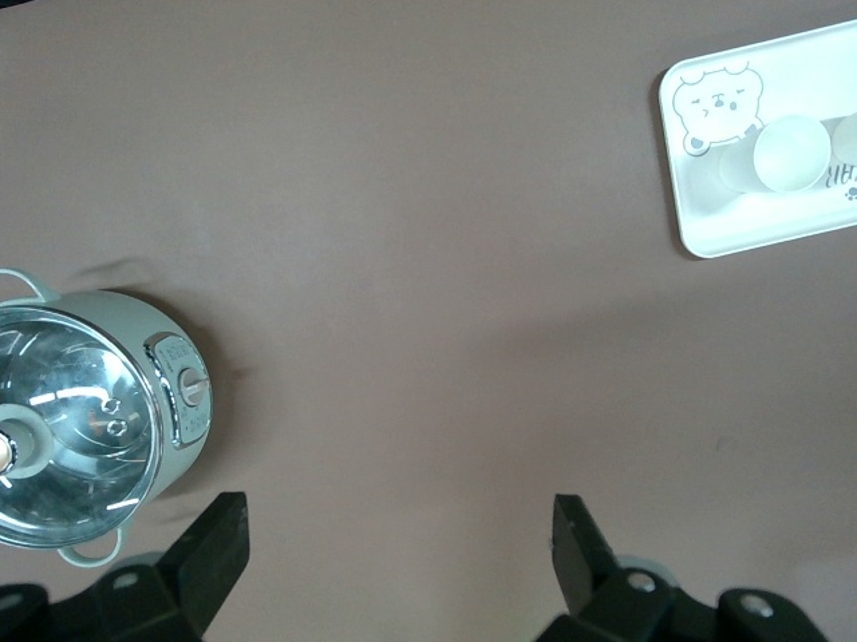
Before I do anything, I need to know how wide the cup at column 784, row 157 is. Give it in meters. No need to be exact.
Roughly 0.07m.
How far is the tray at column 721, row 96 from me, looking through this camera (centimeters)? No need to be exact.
Roughly 58cm.
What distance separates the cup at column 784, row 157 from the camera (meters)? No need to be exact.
Roughly 0.52m.
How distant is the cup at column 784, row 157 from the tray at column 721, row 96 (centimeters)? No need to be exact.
Roughly 11cm.
